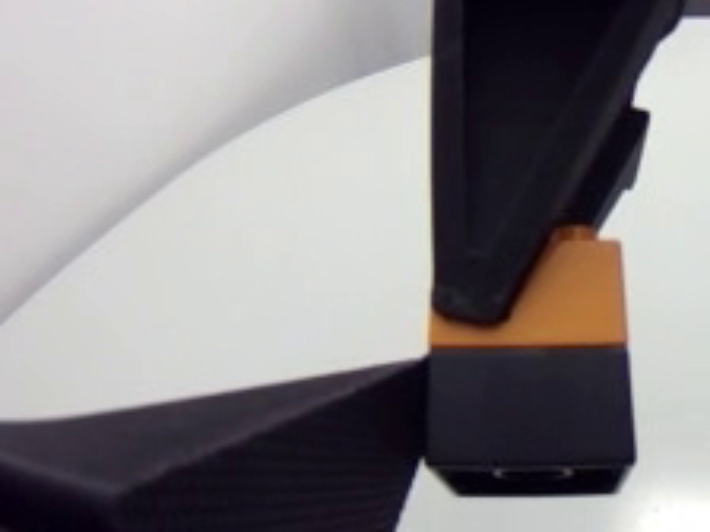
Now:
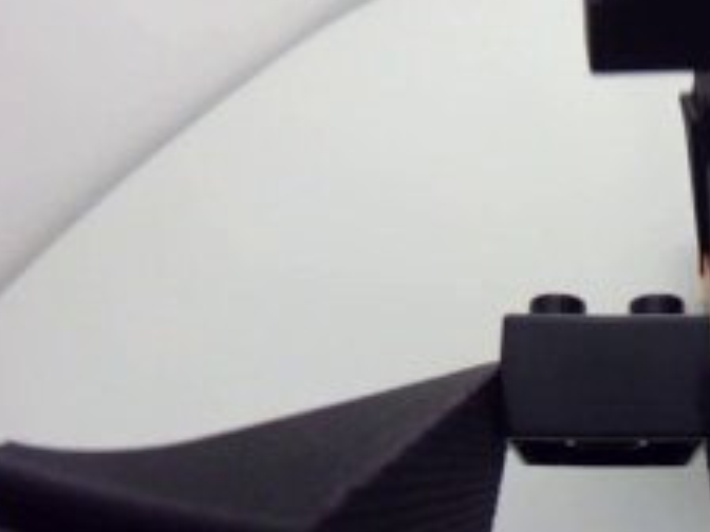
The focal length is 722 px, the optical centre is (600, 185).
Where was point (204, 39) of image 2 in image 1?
[85, 172]
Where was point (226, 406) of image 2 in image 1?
out of view
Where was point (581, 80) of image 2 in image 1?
hidden
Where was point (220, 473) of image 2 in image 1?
on the gripper
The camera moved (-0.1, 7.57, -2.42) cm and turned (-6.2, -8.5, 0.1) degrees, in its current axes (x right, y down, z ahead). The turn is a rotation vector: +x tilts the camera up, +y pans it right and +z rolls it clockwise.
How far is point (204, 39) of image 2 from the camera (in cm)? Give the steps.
Same point in image 1: (85, 172)
Lens distortion: too large to triangulate
Depth by eye: about 66.7 cm
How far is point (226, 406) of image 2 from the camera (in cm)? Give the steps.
Same point in image 1: out of view, so can't triangulate
Depth by eye: about 32.3 cm
